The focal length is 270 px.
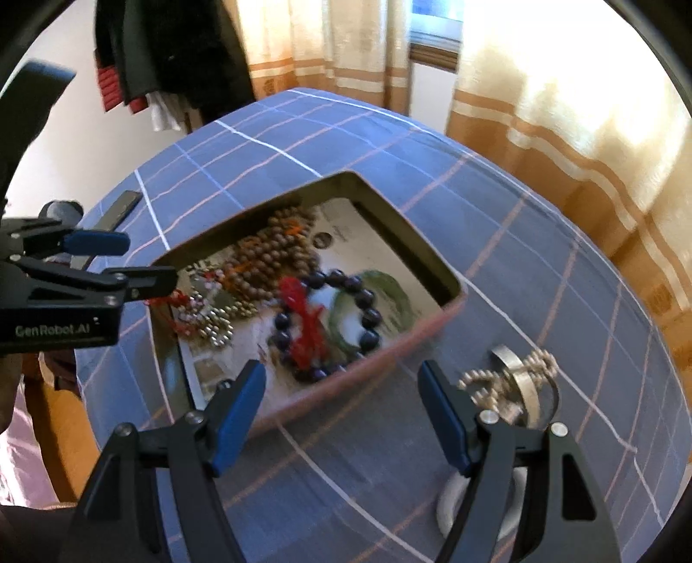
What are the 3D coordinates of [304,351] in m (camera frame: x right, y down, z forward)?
(-0.022, 0.036, 0.166)

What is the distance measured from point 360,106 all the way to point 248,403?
18.57 inches

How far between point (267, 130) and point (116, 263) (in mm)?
296

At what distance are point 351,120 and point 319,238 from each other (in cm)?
24.9

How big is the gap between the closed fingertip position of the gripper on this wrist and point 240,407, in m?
0.061

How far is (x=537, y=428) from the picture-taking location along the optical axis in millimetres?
143

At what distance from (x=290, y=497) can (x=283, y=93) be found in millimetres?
664

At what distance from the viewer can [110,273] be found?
91mm

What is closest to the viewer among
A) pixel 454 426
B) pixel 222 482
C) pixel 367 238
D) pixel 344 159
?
pixel 454 426

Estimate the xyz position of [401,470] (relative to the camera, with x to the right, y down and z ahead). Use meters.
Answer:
(0.041, 0.115, 0.144)

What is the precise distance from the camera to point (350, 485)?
0.140 m

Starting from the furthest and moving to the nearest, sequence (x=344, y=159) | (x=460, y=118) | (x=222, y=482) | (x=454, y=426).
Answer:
(x=460, y=118) > (x=344, y=159) > (x=222, y=482) > (x=454, y=426)

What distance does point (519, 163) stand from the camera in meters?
0.450

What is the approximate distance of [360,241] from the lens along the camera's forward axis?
0.757 ft

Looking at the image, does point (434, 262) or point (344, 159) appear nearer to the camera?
point (434, 262)

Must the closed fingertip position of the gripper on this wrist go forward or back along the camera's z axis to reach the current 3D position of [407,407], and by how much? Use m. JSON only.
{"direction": "forward", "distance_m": 0.036}

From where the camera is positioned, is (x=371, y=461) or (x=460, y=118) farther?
(x=460, y=118)

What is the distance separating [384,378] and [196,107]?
102.5 cm

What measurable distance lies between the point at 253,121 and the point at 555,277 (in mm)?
503

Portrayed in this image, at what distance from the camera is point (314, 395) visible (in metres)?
0.134

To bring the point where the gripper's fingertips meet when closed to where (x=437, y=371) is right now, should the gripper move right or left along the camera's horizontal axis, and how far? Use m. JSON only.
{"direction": "right", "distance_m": 0.039}

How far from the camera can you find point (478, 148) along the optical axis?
0.562 meters

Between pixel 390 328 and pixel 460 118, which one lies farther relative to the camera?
pixel 460 118

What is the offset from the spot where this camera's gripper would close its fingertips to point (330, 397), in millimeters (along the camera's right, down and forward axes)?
(-6, 33, 42)

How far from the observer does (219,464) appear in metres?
0.056

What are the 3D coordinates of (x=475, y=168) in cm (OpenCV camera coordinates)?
(17.4, -16.0, 27.5)

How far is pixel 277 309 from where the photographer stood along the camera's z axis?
0.668 ft
